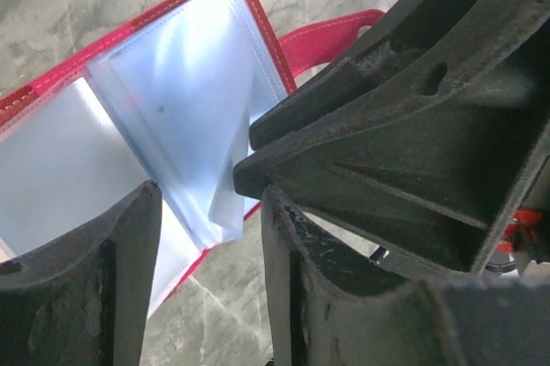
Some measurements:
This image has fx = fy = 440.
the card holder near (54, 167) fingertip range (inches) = 2.2
